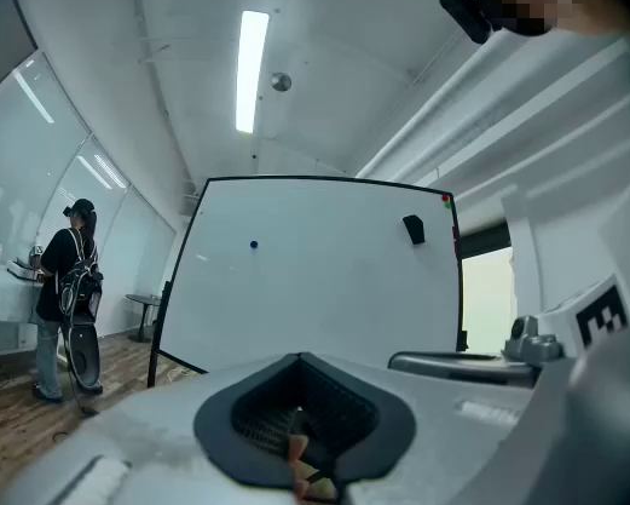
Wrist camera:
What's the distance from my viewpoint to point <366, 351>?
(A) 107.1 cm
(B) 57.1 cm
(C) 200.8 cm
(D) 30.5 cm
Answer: (B)
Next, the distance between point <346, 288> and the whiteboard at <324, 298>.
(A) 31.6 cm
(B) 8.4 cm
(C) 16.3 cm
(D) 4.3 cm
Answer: (B)
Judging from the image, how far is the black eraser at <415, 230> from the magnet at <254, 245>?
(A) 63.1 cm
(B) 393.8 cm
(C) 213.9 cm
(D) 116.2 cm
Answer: (A)
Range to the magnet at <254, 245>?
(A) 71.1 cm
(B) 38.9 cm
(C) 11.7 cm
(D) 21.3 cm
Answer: (A)
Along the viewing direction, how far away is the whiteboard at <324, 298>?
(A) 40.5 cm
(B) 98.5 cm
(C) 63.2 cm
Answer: (C)
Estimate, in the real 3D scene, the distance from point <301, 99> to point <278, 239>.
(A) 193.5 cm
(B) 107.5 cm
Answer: (A)
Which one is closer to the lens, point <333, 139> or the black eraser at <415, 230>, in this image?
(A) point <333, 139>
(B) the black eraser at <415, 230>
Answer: (B)
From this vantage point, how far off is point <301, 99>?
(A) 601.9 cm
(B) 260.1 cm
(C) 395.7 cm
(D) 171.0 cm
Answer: (D)
